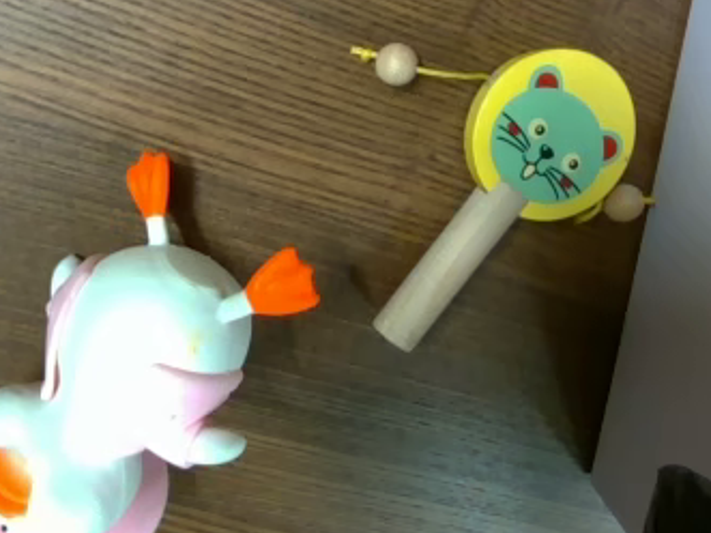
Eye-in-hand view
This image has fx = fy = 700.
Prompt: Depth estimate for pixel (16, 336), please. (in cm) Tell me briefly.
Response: Roughly 21.4 cm from the viewpoint.

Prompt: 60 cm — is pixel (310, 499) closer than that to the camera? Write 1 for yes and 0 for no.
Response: 1

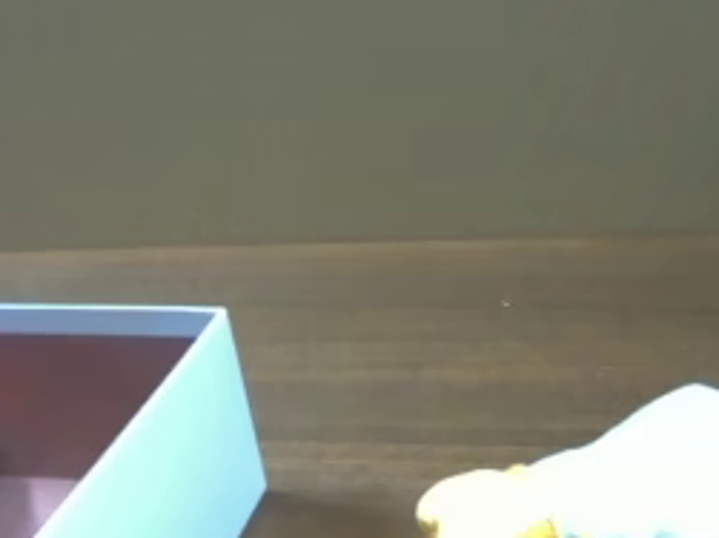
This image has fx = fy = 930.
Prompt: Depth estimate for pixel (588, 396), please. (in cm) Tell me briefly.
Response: Roughly 44.7 cm from the viewpoint.

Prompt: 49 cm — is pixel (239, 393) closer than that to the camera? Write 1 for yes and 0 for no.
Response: 1

